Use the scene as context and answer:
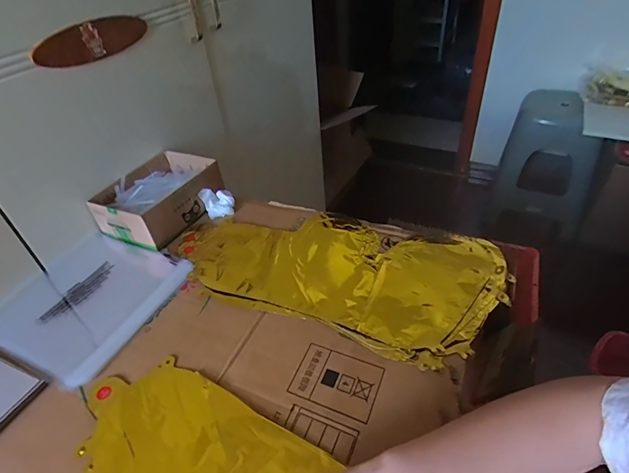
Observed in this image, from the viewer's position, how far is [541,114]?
2.044 m

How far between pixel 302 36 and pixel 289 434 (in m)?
1.079

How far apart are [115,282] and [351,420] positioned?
395 millimetres

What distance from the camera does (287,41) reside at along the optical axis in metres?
1.145

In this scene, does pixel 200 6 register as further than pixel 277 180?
No

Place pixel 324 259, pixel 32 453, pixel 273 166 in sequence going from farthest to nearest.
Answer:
1. pixel 273 166
2. pixel 324 259
3. pixel 32 453

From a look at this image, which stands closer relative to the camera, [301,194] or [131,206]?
[131,206]

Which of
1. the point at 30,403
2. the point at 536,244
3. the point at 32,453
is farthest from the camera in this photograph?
the point at 536,244

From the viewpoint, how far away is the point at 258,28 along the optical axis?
1.114m

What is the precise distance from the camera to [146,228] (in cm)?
58.6

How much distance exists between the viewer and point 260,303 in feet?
1.678

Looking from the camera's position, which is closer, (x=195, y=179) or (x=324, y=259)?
(x=324, y=259)

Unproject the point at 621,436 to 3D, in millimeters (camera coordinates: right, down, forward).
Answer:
(231, 150, 291)

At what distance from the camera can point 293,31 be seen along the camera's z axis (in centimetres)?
111.7

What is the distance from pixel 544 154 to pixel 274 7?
5.801ft

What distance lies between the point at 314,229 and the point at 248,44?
781 mm

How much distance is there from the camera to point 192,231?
63.0cm

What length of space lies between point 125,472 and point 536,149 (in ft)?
7.516

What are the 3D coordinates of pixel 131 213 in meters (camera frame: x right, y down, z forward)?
(-0.289, -0.037, 0.609)

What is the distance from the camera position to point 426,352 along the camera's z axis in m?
0.441

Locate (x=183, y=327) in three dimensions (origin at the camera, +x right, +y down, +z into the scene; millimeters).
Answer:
(-168, 116, 496)

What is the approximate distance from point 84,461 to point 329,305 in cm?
30.2

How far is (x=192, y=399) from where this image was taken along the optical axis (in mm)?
411
